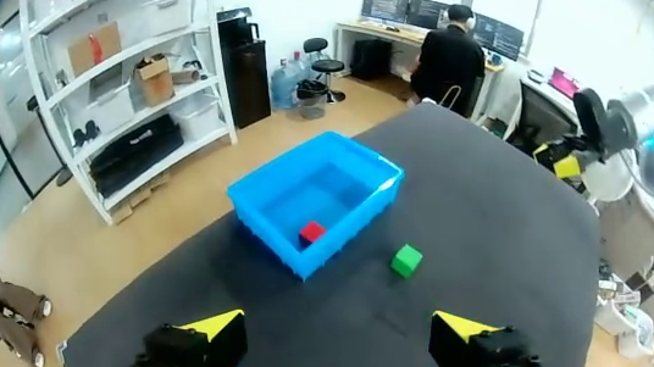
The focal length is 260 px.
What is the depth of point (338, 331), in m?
0.301
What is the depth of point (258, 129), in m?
1.887
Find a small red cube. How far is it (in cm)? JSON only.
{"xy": [314, 227], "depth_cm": 36.2}
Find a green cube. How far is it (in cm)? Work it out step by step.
Location: (408, 257)
Edges: (398, 272), (415, 248)
Size in the image = sqrt((415 - 398)^2 + (272 - 248)^2) = 29 px
Real size: about 4.1 cm
Distance from the camera = focal length * real size / size in the image = 260 * 4.1 / 29 = 36.8 cm
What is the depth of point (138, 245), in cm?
117.4
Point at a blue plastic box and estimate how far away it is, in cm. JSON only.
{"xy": [332, 182], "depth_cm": 46.6}
